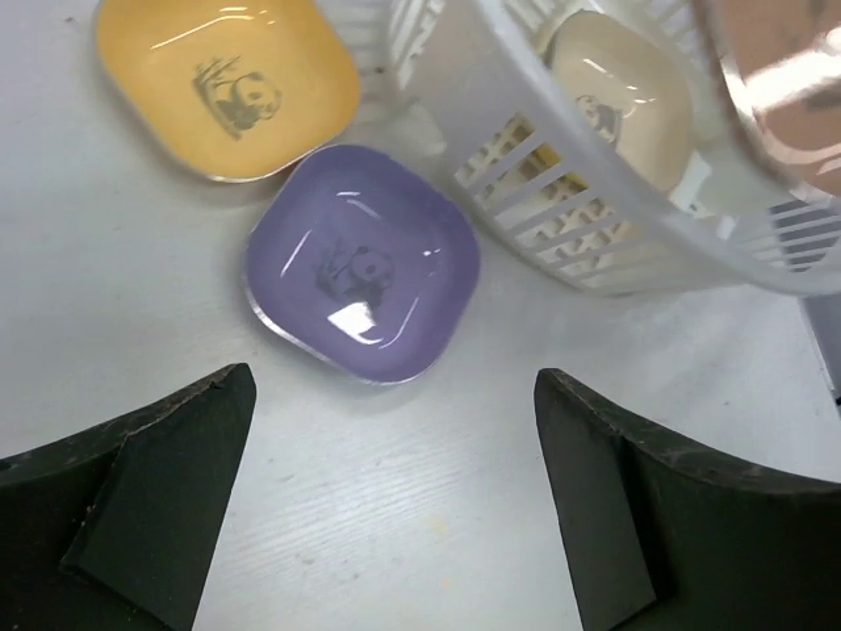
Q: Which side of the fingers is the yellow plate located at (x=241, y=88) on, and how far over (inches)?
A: left: 4.5 in
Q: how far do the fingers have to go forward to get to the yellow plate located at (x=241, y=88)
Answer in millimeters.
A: 266 mm
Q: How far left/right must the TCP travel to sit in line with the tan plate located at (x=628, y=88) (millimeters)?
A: right: 196 mm
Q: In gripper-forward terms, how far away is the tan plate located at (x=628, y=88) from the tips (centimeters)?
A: 36.6 cm
